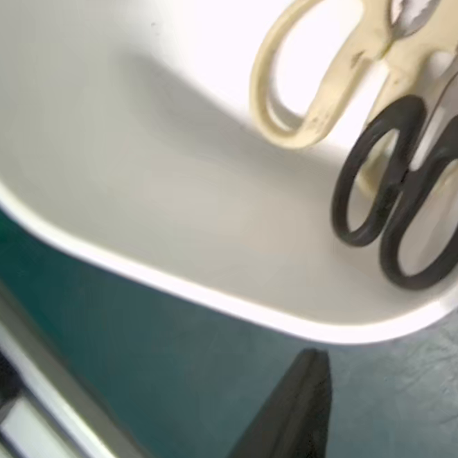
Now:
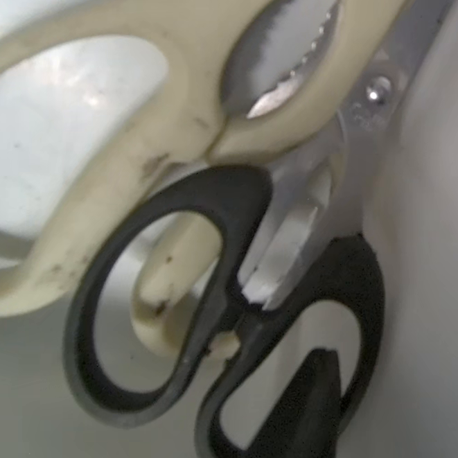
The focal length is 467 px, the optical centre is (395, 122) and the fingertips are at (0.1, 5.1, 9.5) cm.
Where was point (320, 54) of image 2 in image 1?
out of view
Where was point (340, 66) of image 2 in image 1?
out of view
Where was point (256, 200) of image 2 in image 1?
[416, 111]
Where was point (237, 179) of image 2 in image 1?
[407, 104]
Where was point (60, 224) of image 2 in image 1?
[318, 96]
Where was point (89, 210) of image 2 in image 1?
[329, 87]
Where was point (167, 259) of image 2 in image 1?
[376, 143]
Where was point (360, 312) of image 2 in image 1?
out of view
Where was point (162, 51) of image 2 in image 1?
out of view
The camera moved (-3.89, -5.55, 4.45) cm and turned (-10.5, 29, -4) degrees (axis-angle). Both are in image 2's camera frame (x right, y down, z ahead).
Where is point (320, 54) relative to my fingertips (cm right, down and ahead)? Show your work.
In image 1: out of view, so can't triangulate
Depth by eye: about 9.5 cm
Right of the camera = (x - centre x) * depth / focal length = (320 - 395) * 9.5 / 467 = -1.5 cm
Down from the camera = (y - centre y) * depth / focal length = (54 - 122) * 9.5 / 467 = -1.4 cm
From the fingertips = (right, down, depth) - fingertips = (-1.5, -1.4, 9.5) - (0.1, 5.1, 9.5) = (-1.6, -6.5, 0.0) cm
If I closed now, would that point be between the fingertips? no
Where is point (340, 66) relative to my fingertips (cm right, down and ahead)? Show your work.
In image 1: out of view, so can't triangulate
Depth by eye: about 9.4 cm
Right of the camera = (x - centre x) * depth / focal length = (340 - 395) * 9.4 / 467 = -1.1 cm
Down from the camera = (y - centre y) * depth / focal length = (66 - 122) * 9.4 / 467 = -1.1 cm
From the fingertips = (right, down, depth) - fingertips = (-1.1, -1.1, 9.4) - (0.1, 5.1, 9.5) = (-1.2, -6.2, -0.1) cm
If I closed now, would that point be between the fingertips? no
